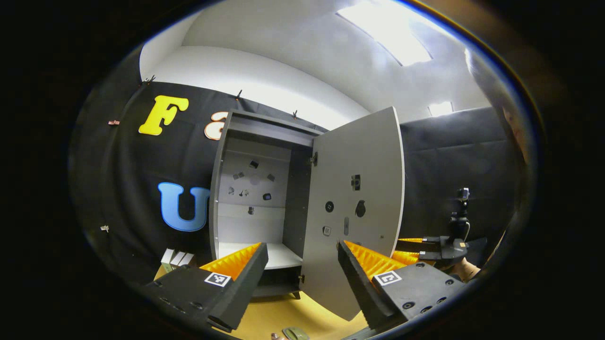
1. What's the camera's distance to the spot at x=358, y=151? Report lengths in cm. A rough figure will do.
41
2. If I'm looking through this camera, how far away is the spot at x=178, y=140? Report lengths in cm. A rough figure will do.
66
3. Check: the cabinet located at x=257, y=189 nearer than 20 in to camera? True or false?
False
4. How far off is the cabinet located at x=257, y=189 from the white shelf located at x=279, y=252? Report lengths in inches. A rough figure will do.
15
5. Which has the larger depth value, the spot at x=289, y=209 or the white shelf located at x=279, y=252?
spot at x=289, y=209
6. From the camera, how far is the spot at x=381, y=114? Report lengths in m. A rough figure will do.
0.35
